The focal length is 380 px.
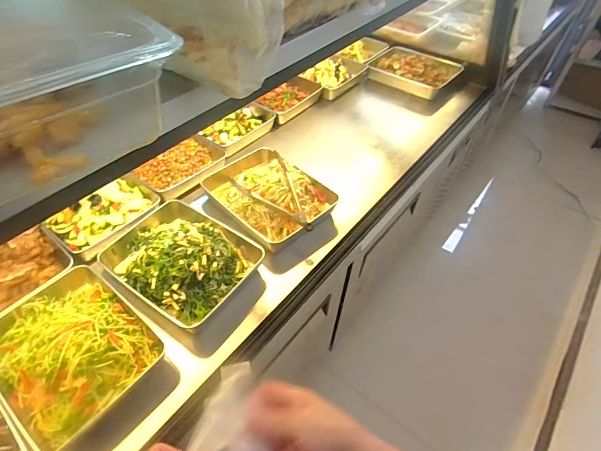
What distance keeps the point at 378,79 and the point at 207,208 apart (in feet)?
2.72

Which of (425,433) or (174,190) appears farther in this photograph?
(425,433)

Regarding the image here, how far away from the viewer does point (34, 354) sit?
635 millimetres

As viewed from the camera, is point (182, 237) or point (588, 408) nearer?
point (182, 237)

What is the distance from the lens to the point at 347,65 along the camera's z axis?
1.46 m

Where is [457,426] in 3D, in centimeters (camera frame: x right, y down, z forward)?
(52.6, 68.0, 134.4)

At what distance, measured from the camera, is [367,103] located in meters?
1.49

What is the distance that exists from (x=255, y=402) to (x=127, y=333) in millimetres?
392

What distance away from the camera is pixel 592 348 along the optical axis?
1.24 metres

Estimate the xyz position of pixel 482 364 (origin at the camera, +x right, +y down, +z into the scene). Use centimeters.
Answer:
(68.3, 52.6, 150.9)

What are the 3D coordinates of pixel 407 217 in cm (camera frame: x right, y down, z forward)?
(40.9, -3.0, 151.7)

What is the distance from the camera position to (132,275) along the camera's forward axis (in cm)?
77.0

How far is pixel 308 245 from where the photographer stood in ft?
3.11

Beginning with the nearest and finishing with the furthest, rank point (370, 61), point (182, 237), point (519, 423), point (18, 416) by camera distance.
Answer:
1. point (18, 416)
2. point (182, 237)
3. point (519, 423)
4. point (370, 61)

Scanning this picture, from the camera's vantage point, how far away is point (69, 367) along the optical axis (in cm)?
61.5

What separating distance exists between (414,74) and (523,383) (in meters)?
1.16

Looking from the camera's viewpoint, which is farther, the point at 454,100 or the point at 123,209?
the point at 454,100

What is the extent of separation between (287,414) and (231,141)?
86.4cm

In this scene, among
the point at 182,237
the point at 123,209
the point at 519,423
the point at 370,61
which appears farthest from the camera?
the point at 370,61

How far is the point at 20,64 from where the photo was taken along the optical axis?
365 millimetres

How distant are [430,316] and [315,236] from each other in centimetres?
89.9

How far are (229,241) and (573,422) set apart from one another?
112.7cm

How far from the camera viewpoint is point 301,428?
14.83 inches
